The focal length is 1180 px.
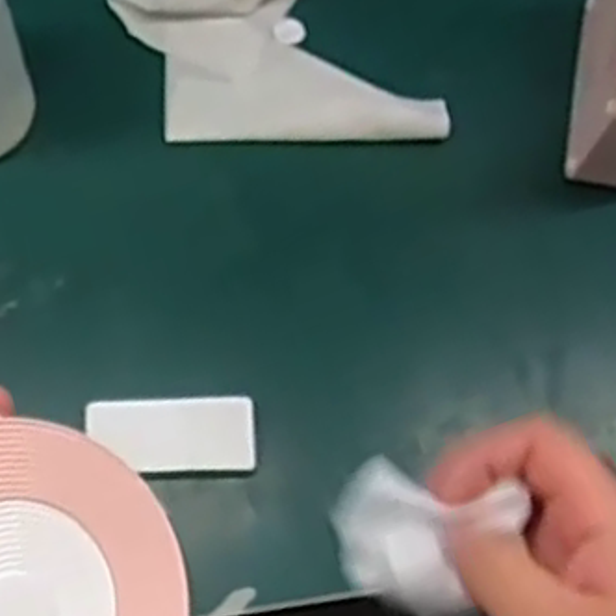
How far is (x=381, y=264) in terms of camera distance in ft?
2.21

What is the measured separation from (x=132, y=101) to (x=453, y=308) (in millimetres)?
229

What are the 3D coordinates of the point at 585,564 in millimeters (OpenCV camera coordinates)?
(91, 85, 402)

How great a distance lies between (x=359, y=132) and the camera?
2.294ft

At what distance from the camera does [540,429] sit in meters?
0.42

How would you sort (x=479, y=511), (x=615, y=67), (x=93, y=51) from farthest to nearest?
1. (x=93, y=51)
2. (x=615, y=67)
3. (x=479, y=511)

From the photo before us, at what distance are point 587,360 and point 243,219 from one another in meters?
0.20

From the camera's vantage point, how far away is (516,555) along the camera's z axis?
1.347 feet

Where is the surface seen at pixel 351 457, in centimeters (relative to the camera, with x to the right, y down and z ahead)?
(2.4, 8.4, 67.1)

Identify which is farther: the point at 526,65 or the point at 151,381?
the point at 526,65

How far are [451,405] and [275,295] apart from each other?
0.12 m

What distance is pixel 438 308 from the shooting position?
26.27 inches

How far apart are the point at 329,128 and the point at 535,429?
1.057 ft

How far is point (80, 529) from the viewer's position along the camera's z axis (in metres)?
0.32

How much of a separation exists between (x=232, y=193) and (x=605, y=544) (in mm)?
350

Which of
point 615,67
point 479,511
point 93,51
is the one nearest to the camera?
point 479,511

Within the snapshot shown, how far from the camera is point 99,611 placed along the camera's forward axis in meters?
0.32

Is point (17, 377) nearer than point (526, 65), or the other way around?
point (17, 377)

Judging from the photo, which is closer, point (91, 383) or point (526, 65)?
point (91, 383)

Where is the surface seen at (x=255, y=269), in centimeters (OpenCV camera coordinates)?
(-3.1, -2.2, 67.5)

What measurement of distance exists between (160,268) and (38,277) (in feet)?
0.23

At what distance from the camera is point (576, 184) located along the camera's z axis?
70.7 centimetres

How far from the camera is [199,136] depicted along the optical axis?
69.6 cm
